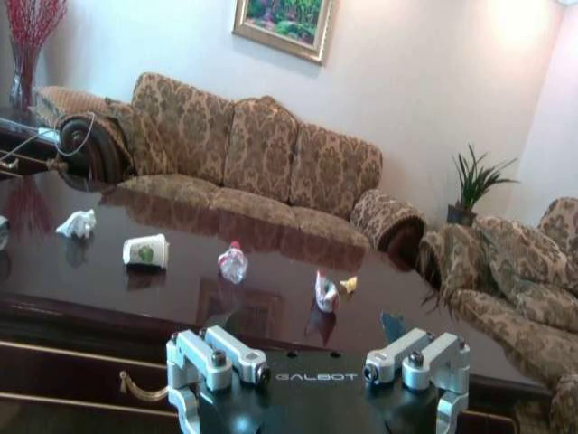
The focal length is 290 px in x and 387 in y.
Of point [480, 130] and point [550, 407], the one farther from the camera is point [480, 130].
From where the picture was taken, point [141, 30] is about 7.7 ft away.
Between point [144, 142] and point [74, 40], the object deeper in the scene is point [74, 40].
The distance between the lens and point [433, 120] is 9.1 ft.
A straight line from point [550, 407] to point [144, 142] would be 7.3 ft long.
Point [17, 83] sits 7.0 ft from the camera.
